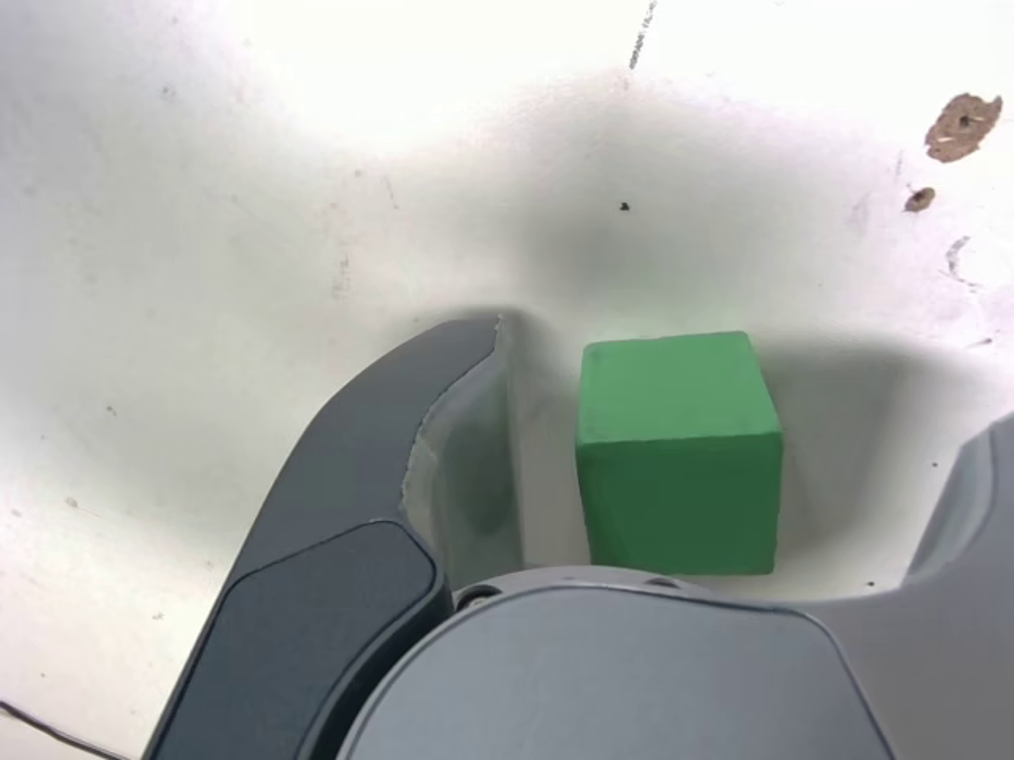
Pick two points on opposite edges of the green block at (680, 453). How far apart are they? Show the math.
Actual size: about 3.7 cm
Edges: (577, 453), (781, 453)
Apparent size = 781 - 577 = 204 px
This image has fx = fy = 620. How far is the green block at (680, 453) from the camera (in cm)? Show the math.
Distance from the camera = focal length * actual size / apparent size = 620 * 3.7 / 204 = 11.2 cm
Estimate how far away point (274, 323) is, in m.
0.168
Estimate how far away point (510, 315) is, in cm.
15.6
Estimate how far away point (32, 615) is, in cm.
27.0
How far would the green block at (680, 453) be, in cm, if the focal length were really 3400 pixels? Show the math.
Distance from the camera = focal length * actual size / apparent size = 3400 * 3.7 / 204 = 61.7 cm
